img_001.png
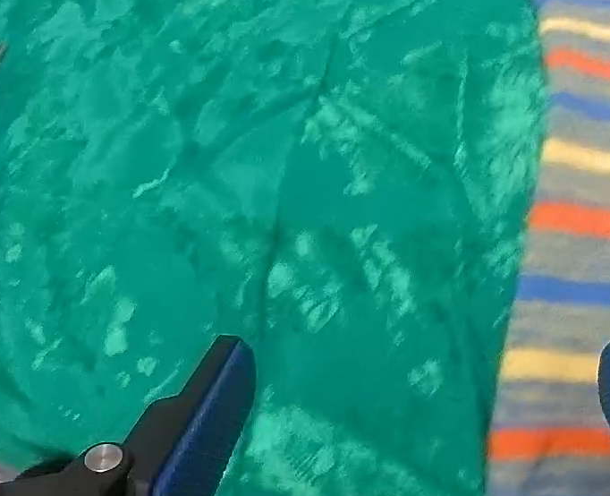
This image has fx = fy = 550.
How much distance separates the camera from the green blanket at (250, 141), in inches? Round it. Roughly 11 inches.
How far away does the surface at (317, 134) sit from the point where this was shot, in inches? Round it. Roughly 10 inches.
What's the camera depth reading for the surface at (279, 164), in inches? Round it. Roughly 10 inches.
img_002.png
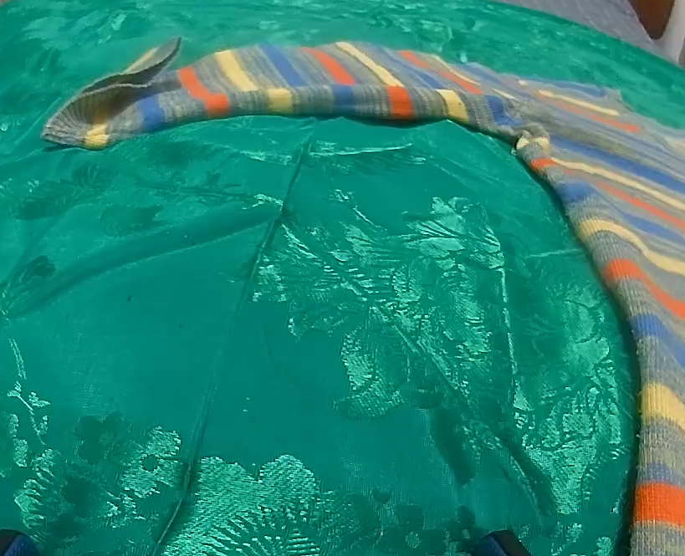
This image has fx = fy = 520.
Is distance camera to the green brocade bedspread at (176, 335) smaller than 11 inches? Yes.
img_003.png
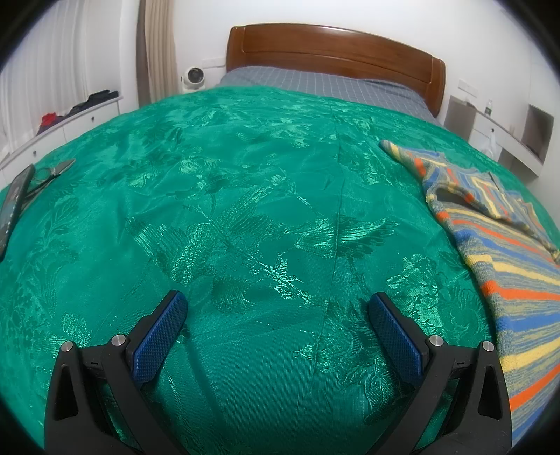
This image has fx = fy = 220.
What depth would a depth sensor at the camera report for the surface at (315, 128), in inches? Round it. Roughly 12 inches.
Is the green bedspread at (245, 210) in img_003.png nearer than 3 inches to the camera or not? No.
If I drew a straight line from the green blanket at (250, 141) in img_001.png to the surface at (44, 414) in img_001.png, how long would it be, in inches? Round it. Roughly 7 inches.
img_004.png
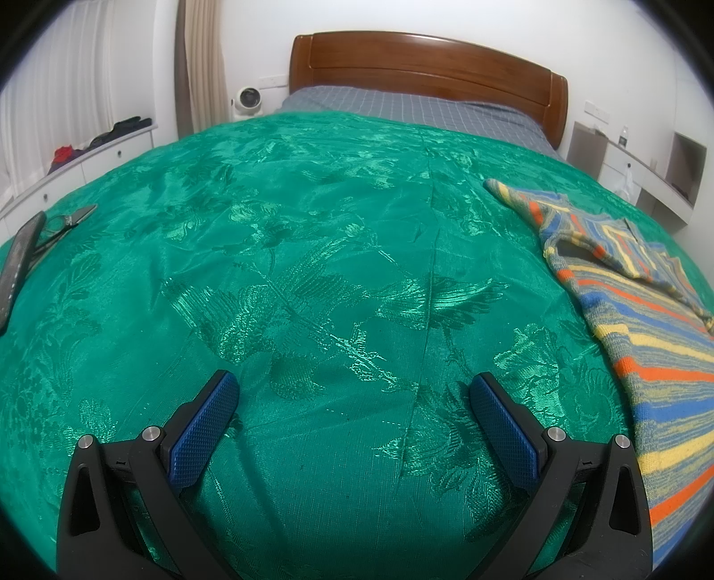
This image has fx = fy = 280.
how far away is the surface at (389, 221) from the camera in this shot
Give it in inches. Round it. Roughly 7 inches.
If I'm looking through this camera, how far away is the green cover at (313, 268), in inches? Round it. Roughly 5 inches.
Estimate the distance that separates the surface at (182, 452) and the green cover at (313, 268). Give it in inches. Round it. Roughly 4 inches.
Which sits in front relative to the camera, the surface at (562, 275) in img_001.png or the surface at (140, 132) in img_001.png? The surface at (562, 275) in img_001.png.
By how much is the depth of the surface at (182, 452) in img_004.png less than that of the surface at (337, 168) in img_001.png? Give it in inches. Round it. 7 inches.
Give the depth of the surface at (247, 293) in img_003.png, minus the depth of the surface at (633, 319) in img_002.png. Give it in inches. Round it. -2 inches.
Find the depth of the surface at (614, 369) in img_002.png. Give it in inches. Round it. Roughly 5 inches.
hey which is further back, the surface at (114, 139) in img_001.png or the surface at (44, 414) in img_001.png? The surface at (114, 139) in img_001.png.
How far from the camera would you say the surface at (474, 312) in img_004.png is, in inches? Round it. Roughly 5 inches.
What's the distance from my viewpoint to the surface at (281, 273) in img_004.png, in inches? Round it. Roughly 5 inches.
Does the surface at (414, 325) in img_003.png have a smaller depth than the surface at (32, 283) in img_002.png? Yes.
